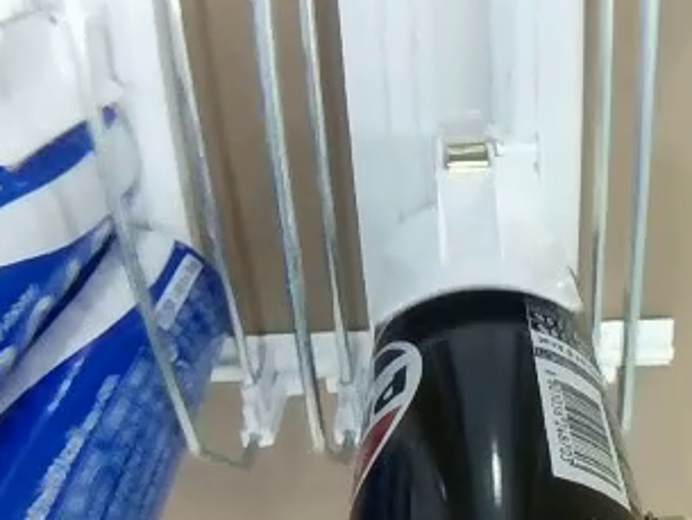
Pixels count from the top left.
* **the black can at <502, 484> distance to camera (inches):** 4.6
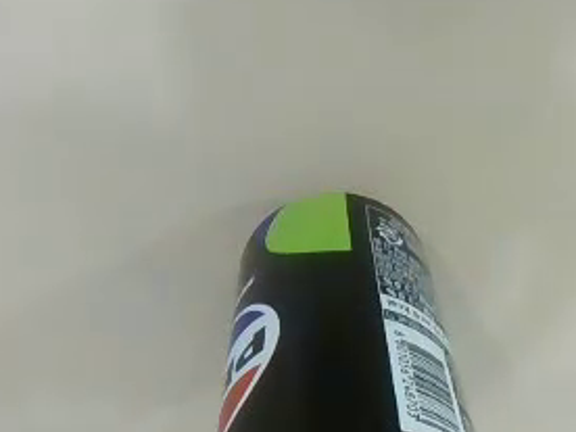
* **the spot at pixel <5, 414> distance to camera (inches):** 10.6
